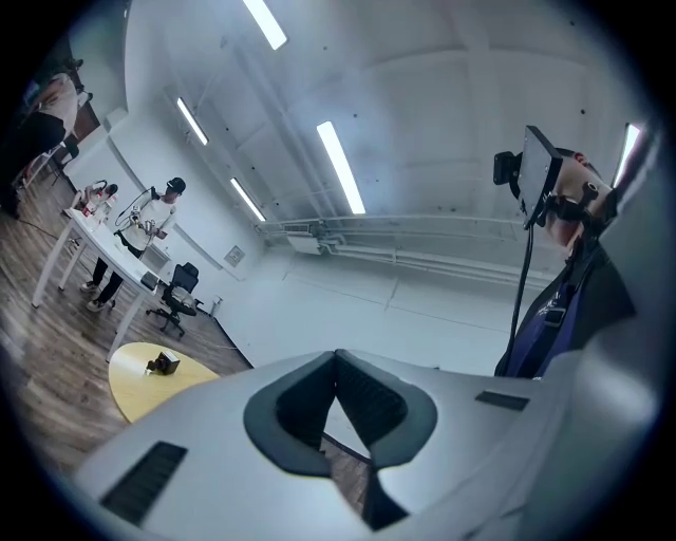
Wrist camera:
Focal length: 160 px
**Question:** What distance separates the spot at (395, 225) from the camera?
**Answer:** 3.36m

**Question:** What distance separates the spot at (242, 360) from the camera?
**Answer:** 3.04m

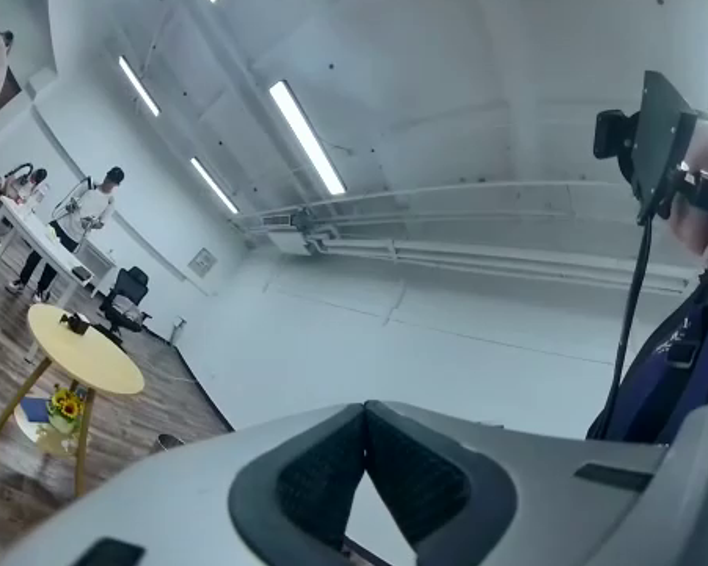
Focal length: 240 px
**Question:** What distance separates the spot at (537, 427) from the camera?
**Answer:** 1.61m

**Question:** What distance separates the spot at (208, 428) from the camera?
**Answer:** 2.64m

